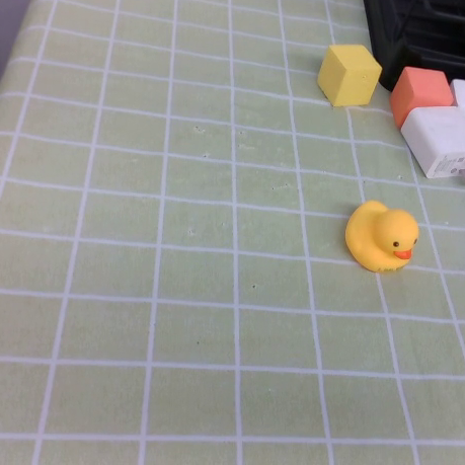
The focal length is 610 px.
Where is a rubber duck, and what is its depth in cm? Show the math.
Location: (381, 232)
Edges: (369, 270), (390, 208)
Apparent span = √((390 - 369)² + (270 - 208)²) = 65 px
True span ≈ 4.2 cm
Depth = focal length × true span / apparent span = 610 × 4.2 / 65 = 39.4 cm
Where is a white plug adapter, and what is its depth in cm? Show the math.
Location: (446, 148)
Edges: (425, 107), (463, 177)
Apparent span = √((463 - 425)² + (177 - 107)²) = 80 px
True span ≈ 6.2 cm
Depth = focal length × true span / apparent span = 610 × 6.2 / 80 = 47.3 cm
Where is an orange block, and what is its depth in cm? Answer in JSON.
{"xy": [421, 87], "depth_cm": 48.8}
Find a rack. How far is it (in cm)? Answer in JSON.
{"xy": [423, 26], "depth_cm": 55.6}
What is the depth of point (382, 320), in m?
0.381
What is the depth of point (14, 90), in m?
0.417
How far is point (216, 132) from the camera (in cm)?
44.6
